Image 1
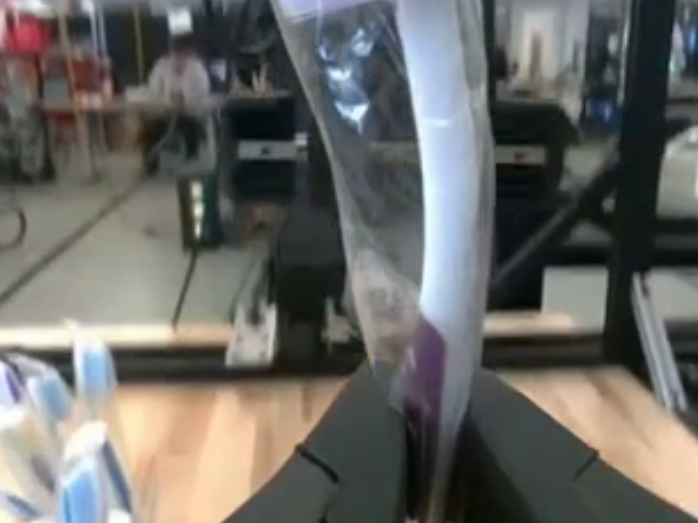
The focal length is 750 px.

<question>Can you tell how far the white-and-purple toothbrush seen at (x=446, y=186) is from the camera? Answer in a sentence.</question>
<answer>The estimated depth of the white-and-purple toothbrush seen at (x=446, y=186) from the camera is 3.5 inches.</answer>
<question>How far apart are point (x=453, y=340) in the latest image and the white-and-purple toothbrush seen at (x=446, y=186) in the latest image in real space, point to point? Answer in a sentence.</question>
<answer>A straight line from point (x=453, y=340) in the latest image to the white-and-purple toothbrush seen at (x=446, y=186) in the latest image would be 0.7 inches long.</answer>
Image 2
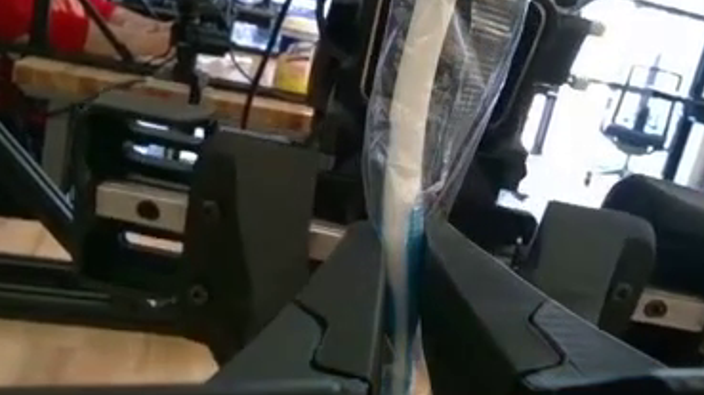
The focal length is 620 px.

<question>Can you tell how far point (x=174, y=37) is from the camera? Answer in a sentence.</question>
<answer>Looking through the camera, point (x=174, y=37) is about 59.2 inches away.</answer>
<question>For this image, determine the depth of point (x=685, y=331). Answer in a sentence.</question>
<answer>Point (x=685, y=331) sits 7.2 inches from the camera.</answer>
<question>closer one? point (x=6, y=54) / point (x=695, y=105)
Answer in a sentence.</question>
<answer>Between point (x=695, y=105) and point (x=6, y=54), the nearer to the camera turns out to be point (x=6, y=54).</answer>
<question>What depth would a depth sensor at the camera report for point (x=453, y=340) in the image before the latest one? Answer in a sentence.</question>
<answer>Point (x=453, y=340) in the image before the latest one is at a depth of 3.5 inches.</answer>
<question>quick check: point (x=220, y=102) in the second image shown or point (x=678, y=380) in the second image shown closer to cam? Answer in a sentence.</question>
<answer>In the comparison between point (x=220, y=102) in the second image shown and point (x=678, y=380) in the second image shown, the closer to the camera is point (x=678, y=380) in the second image shown.</answer>
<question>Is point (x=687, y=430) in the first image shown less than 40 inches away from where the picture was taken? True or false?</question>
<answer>True</answer>
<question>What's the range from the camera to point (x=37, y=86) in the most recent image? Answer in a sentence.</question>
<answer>The scene depth at point (x=37, y=86) in the most recent image is 54.0 inches.</answer>
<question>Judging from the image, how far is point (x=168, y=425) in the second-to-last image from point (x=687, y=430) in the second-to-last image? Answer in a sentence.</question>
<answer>The vector from point (x=168, y=425) in the second-to-last image to point (x=687, y=430) in the second-to-last image has a length of 18.8 inches.</answer>
